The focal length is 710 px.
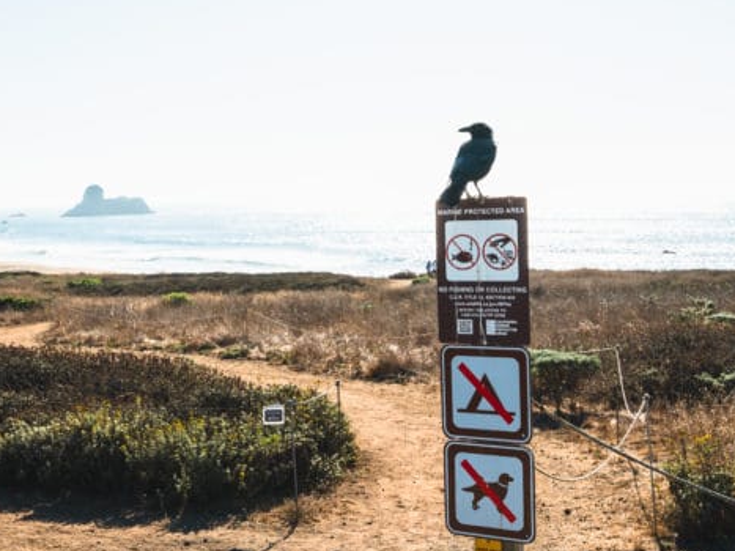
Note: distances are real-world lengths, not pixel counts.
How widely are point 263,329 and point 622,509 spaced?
13.3m

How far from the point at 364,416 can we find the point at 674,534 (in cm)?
605

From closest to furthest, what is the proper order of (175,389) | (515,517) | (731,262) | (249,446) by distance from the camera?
1. (515,517)
2. (249,446)
3. (175,389)
4. (731,262)

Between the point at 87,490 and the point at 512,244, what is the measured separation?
7341 millimetres

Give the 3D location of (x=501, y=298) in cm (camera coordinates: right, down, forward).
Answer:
(57, 10, 312)

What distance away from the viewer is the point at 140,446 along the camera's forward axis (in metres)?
8.76

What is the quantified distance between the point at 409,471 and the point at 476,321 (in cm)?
671

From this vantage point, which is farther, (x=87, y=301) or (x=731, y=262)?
(x=731, y=262)

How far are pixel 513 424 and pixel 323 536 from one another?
4857 mm

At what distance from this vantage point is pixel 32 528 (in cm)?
759

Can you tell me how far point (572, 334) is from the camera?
15.8 m

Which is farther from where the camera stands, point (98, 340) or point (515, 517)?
point (98, 340)

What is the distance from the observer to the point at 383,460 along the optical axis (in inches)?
390

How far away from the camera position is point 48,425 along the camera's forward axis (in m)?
9.47

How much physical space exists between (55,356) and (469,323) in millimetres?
12601

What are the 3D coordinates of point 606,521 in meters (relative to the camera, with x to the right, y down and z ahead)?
(2.42, 2.50, 7.55)

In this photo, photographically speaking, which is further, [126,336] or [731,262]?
[731,262]

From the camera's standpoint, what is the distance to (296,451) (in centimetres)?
905

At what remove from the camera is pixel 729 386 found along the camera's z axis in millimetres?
11168

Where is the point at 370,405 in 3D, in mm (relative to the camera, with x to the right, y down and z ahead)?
(41, 2327, 12952)

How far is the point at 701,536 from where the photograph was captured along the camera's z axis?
6768 millimetres

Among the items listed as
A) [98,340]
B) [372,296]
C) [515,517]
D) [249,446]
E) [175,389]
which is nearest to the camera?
[515,517]

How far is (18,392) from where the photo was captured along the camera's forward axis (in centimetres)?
1126
